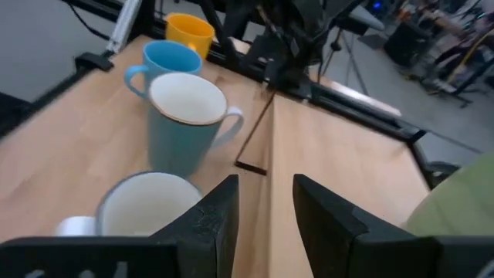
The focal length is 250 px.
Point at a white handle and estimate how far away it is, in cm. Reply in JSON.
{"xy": [78, 226], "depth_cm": 18.1}
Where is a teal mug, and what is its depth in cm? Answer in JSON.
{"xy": [189, 110], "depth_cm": 28.0}
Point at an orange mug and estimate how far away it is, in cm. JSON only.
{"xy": [196, 28], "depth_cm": 50.1}
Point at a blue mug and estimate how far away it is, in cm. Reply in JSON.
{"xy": [168, 57], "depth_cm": 40.7}
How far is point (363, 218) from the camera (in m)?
0.067
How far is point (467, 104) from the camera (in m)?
4.194
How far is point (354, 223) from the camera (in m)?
0.064
